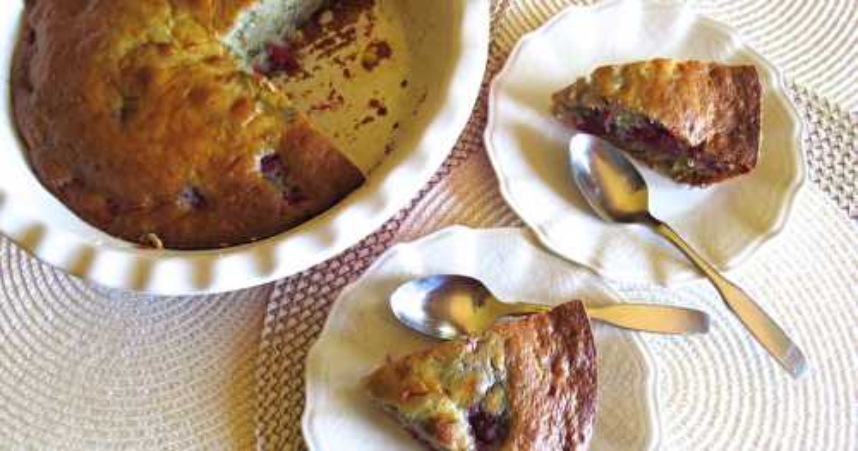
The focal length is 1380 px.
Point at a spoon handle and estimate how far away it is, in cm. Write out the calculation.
Pixel: (632, 316)
Endpoints: (501, 307), (707, 323)
Span in the image = sqrt((707 - 501)^2 + (323 - 307)^2) = 207 px
Actual span ≈ 9.6 cm
Depth = focal length * actual span / span in the image = 1380 * 9.6 / 207 = 64.0 cm
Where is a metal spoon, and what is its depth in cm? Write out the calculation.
Pixel: (483, 311)
Endpoints: (390, 304), (706, 321)
Span in the image = sqrt((706 - 390)^2 + (321 - 304)^2) = 316 px
Actual span ≈ 14.6 cm
Depth = focal length * actual span / span in the image = 1380 * 14.6 / 316 = 63.8 cm
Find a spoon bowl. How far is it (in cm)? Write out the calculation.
Pixel: (608, 180)
Endpoints: (574, 138), (640, 220)
Span in the image = sqrt((640 - 574)^2 + (220 - 138)^2) = 105 px
Actual span ≈ 5.2 cm
Depth = focal length * actual span / span in the image = 1380 * 5.2 / 105 = 68.3 cm
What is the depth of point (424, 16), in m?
0.685
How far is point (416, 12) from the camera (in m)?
0.692
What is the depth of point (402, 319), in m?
0.629
